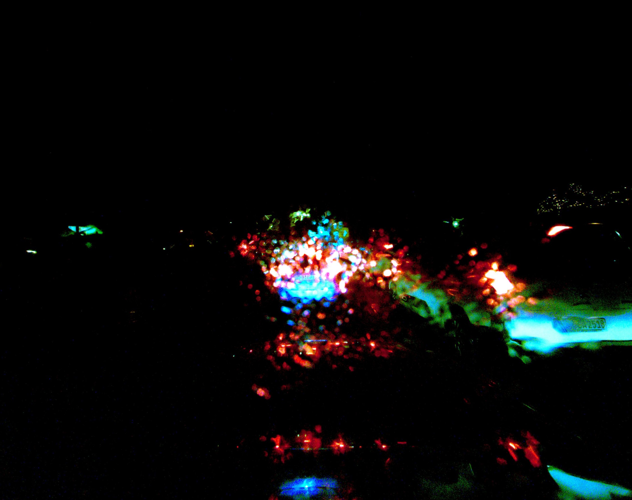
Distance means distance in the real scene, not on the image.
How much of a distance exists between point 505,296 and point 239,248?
104 feet

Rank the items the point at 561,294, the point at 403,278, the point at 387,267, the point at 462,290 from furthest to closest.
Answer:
the point at 387,267 → the point at 403,278 → the point at 462,290 → the point at 561,294

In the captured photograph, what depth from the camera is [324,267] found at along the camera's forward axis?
576 cm

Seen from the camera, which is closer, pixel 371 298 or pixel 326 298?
pixel 326 298

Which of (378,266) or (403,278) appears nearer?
(403,278)

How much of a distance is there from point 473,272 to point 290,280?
12.6ft

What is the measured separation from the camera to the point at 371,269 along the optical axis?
32.4 feet

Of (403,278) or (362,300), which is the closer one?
(403,278)

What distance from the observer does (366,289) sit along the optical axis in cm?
888

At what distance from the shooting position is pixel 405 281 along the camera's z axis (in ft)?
17.2

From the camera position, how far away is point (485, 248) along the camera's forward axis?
2.83m

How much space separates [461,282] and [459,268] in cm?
22

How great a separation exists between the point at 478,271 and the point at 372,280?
7.11 meters

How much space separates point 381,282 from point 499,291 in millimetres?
7208

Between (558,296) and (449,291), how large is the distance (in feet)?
3.66

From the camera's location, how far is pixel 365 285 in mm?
10030

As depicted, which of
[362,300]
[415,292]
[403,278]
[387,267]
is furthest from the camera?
[387,267]

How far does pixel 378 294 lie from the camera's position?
7.96 meters

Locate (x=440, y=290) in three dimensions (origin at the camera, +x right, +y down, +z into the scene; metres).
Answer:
(1.86, 0.65, 3.68)

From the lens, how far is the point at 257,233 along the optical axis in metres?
63.1

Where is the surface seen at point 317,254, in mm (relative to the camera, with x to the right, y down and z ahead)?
(-79, 147, 5905)

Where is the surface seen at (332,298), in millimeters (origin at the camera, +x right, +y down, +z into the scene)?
(298, 1185, 5655)

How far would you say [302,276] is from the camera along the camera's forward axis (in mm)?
5692
